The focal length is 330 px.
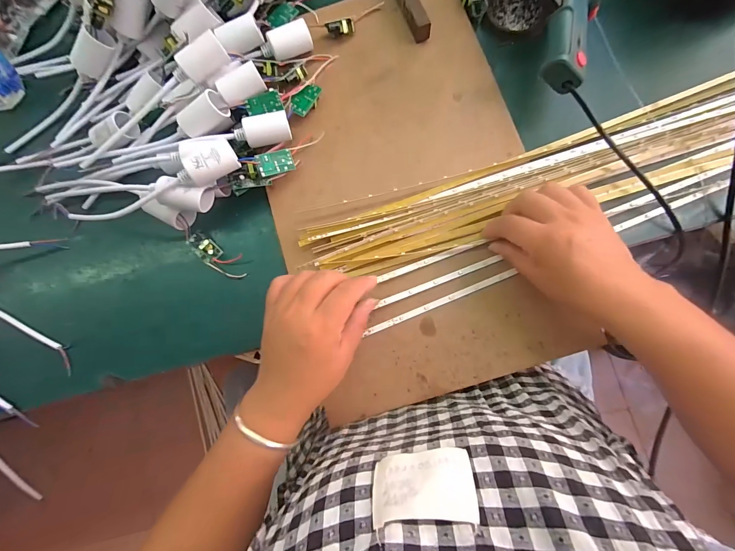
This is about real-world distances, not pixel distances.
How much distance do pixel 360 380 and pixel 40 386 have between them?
327mm

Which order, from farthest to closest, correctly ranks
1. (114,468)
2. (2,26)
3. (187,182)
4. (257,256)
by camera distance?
(114,468) → (2,26) → (257,256) → (187,182)

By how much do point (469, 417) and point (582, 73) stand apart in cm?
31.4

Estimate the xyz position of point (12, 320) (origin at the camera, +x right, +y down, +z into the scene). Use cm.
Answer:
(-37.2, 4.7, 34.2)

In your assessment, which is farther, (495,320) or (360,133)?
(360,133)

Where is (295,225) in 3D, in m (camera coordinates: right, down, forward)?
(-0.073, -0.051, 0.330)

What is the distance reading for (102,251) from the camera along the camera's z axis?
13.84 inches

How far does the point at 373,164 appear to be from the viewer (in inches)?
13.11

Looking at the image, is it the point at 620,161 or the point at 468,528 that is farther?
the point at 620,161

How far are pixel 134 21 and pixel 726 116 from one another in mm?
573

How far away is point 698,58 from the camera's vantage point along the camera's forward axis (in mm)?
331

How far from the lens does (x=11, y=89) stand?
37.7cm

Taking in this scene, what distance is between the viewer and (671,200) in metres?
0.307

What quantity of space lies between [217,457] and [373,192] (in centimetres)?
26.5

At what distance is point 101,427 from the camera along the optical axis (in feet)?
4.150

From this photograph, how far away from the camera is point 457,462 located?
7.61 inches

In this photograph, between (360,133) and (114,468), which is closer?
(360,133)

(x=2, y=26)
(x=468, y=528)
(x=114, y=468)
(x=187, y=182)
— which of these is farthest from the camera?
(x=114, y=468)

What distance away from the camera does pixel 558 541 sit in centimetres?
15.3

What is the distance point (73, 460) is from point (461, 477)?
1.609 m

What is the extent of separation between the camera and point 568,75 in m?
0.293

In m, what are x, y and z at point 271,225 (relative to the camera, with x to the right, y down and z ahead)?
(-0.100, -0.052, 0.341)

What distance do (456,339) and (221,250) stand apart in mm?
253
